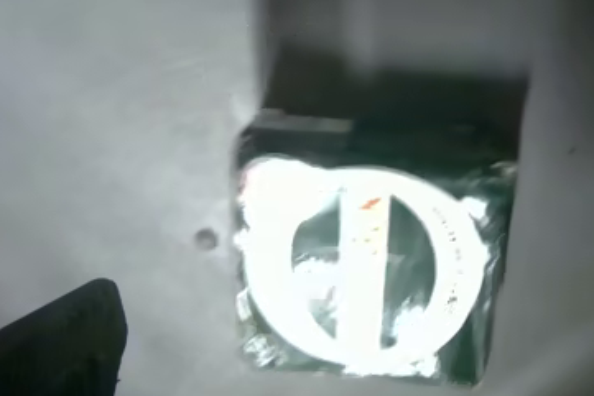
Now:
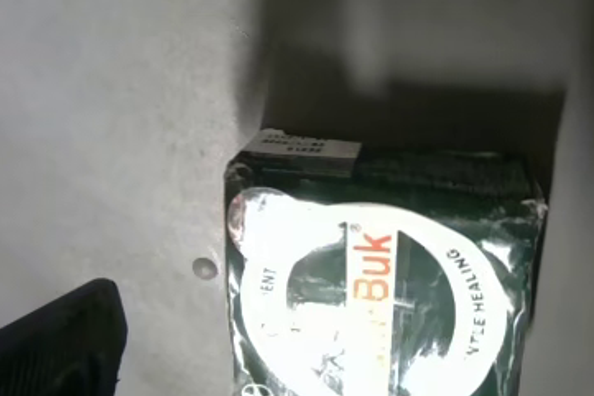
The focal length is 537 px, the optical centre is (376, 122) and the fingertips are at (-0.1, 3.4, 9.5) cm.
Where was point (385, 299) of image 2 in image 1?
[376, 255]
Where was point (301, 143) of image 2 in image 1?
[300, 121]
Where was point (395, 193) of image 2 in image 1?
[388, 157]
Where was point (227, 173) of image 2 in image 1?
[237, 145]
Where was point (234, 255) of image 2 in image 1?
[240, 221]
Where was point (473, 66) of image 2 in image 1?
[451, 53]
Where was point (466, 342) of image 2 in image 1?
[447, 291]
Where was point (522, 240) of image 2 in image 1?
[496, 196]
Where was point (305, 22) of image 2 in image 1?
[305, 9]
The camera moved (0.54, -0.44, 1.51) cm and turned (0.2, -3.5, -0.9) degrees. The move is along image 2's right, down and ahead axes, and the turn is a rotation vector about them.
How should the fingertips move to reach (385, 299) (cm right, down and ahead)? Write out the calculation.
Same point in image 1: (376, 255)
Lens distortion: small
Corrected for the turn = (376, 255) rotated by (-0.2, 3.5, 0.9) degrees = (407, 257)
Disparity in y = 257 - 299 = -42 px
Pixels from centre = 257 - 122 = 135 px
Depth = (focal length · move down - pixels from centre · move ahead) / disparity = (537 · (-0.44) - 135 · 1.51) / (-42) = (-236.28 - 203.85) / (-42) = -440.13 / (-42) = 10.5 cm
Right of the camera = (x - centre x) · depth / focal length = (385 - 376) · 10.5 / 537 = 0.2 cm
Down from the camera = (y - centre y) · depth / focal length = (299 - 122) · 10.5 / 537 = 3.5 cm
From the fingertips = (right, down, depth) - fingertips = (0.2, 3.5, 10.5) - (-0.1, 3.4, 9.5) = (0.3, 0.1, 1.0) cm
Is that point where the fingertips would close? maybe
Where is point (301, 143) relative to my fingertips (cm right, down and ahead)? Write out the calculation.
Same point in image 1: (300, 121)
Lens distortion: small
Corrected for the turn = (300, 121) rotated by (-0.2, 3.5, 0.9) degrees = (333, 122)
Disparity in x = 333 - 301 = 32 px
Pixels from centre = 333 - 376 = -43 px
Depth = (focal length · move right - pixels from centre · move ahead) / disparity = (537 · 0.54 - (-43) · 1.51) / 32 = (289.98 - (-64.93)) / 32 = 354.91 / 32 = 11.1 cm
Right of the camera = (x - centre x) · depth / focal length = (301 - 376) · 11.1 / 537 = -1.6 cm
Down from the camera = (y - centre y) · depth / focal length = (143 - 122) · 11.1 / 537 = 0.4 cm
From the fingertips = (right, down, depth) - fingertips = (-1.6, 0.4, 11.1) - (-0.1, 3.4, 9.5) = (-1.5, -3.0, 1.6) cm
Is that point where the fingertips would close? no
